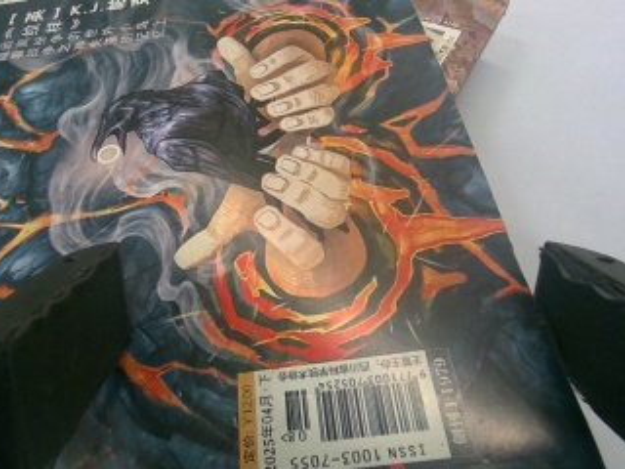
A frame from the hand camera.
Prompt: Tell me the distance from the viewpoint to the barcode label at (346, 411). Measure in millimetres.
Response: 77 mm

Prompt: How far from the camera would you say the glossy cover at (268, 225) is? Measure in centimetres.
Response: 9.6 cm

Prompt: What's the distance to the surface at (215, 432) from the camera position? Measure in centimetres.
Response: 7.7 cm

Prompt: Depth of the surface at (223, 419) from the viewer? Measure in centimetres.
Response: 7.8 cm

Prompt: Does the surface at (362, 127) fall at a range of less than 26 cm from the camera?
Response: yes

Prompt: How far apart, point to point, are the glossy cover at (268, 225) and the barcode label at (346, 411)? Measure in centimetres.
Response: 4.2 cm

